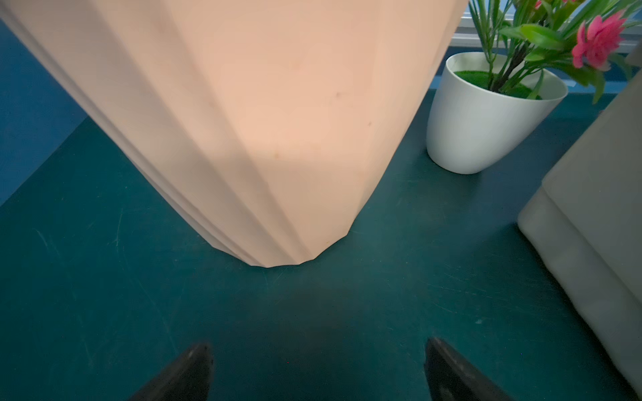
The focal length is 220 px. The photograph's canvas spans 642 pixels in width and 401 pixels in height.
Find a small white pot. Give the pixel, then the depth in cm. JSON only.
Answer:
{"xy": [486, 118], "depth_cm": 18.5}

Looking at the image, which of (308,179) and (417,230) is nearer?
(308,179)

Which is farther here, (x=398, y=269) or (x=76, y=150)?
(x=76, y=150)

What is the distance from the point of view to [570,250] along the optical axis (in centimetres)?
15.7

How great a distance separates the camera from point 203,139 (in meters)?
0.06

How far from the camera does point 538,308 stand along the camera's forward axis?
0.530ft

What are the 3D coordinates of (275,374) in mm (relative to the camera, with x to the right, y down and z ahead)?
(-24, 87, 132)

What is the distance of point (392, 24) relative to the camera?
54 millimetres

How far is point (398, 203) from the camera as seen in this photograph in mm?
212

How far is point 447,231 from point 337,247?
0.10 m

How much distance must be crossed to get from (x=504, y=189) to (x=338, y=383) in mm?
235

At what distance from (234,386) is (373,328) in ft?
0.29

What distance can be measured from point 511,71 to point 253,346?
11.06 inches

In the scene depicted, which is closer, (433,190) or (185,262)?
(185,262)

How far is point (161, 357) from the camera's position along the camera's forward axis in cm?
13.4

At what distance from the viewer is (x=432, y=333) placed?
0.488ft

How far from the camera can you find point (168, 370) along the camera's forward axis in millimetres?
76

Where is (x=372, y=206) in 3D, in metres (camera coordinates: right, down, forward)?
(0.052, -0.008, 0.209)
